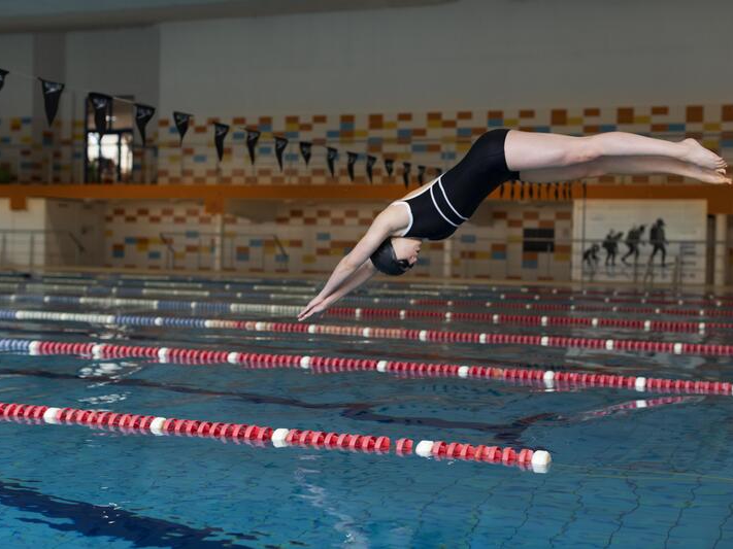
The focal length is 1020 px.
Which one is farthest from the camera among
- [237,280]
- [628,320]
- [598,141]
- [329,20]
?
[329,20]

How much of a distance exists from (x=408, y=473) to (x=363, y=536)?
0.86 metres

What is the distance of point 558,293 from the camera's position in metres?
16.0

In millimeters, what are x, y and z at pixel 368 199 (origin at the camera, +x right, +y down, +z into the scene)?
(41, -1480, 20125)

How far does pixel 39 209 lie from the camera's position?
22.2 metres

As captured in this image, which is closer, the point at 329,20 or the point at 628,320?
the point at 628,320

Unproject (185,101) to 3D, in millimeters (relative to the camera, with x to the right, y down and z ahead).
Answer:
(-4080, -3895, 23039)

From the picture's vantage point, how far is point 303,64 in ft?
73.0

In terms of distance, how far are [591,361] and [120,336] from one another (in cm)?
400

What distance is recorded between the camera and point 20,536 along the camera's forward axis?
10.6 feet

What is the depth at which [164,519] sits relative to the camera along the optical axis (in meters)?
3.40

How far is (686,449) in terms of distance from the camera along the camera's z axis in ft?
15.1

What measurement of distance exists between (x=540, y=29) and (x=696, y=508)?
59.6ft

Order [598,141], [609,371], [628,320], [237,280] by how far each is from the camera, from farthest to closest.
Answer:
[237,280] → [628,320] → [609,371] → [598,141]

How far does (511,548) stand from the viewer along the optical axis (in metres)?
3.14

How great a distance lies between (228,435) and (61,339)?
4200mm

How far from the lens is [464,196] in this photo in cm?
462

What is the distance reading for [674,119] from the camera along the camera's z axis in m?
20.0

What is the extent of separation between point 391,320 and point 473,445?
611 cm

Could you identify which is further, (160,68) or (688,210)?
(160,68)

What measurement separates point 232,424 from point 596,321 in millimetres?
6682

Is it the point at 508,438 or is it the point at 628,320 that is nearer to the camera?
the point at 508,438

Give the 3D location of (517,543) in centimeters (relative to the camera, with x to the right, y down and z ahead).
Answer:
(47, 84, 319)
